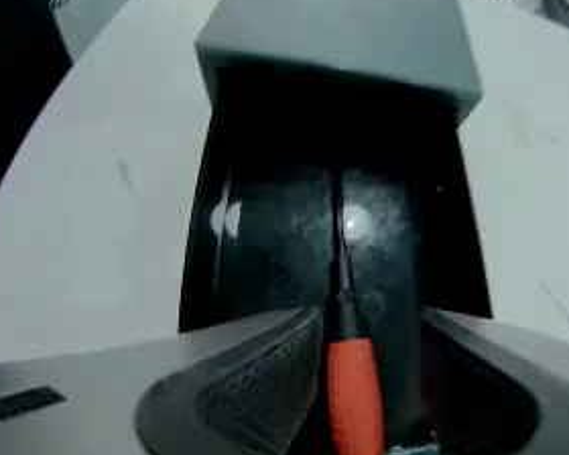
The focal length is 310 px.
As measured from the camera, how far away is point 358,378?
98 mm

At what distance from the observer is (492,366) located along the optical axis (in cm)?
6.1

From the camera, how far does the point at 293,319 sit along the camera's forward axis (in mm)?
100

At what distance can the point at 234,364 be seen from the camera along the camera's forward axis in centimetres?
7.6

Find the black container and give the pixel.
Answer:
(257, 159)

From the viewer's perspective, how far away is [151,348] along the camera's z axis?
3.33 inches

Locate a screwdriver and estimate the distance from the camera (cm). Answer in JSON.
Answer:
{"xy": [350, 397], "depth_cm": 9.7}

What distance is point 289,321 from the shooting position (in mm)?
99

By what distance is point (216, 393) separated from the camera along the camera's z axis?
0.241ft

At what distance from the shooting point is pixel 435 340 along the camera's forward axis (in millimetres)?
85
